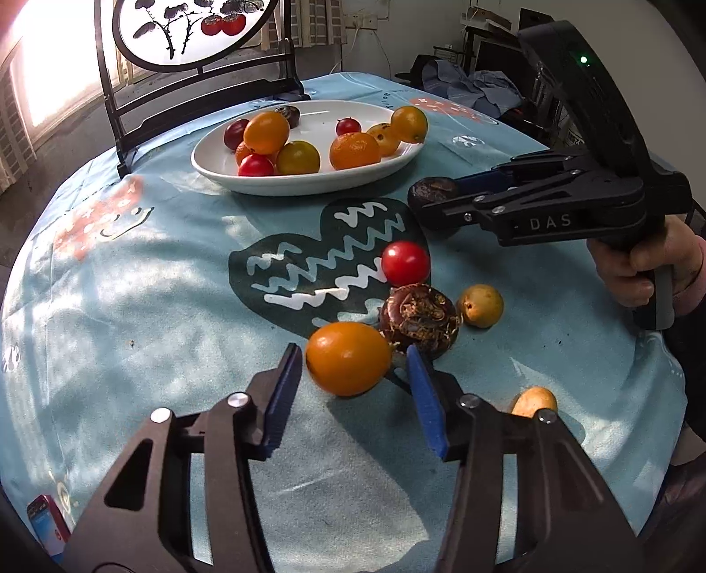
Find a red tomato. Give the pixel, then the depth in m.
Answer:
(405, 263), 0.154 m

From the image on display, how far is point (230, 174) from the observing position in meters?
0.243

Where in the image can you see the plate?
(212, 170)

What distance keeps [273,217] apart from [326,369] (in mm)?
138

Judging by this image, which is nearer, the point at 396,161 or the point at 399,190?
the point at 396,161

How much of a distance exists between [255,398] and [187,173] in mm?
294

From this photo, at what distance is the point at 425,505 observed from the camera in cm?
8.8

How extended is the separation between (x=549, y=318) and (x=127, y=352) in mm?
284

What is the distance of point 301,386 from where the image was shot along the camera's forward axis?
0.127m

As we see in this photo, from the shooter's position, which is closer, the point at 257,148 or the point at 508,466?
the point at 508,466

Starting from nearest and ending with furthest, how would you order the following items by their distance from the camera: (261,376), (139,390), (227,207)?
(261,376) → (139,390) → (227,207)

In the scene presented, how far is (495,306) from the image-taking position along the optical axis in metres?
0.135

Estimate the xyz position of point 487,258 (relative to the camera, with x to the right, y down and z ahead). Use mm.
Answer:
(101, -15, 186)

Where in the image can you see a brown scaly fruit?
(419, 320)

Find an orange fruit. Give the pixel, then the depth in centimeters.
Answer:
[347, 364], 10.9 centimeters

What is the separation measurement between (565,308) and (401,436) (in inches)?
5.84

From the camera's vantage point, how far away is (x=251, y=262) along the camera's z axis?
17.3 centimetres

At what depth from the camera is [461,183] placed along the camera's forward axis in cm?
19.1

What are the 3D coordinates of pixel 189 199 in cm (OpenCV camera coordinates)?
(-16.2, -7.9, 22.5)

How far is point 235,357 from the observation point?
0.135 m

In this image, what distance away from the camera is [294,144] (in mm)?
206
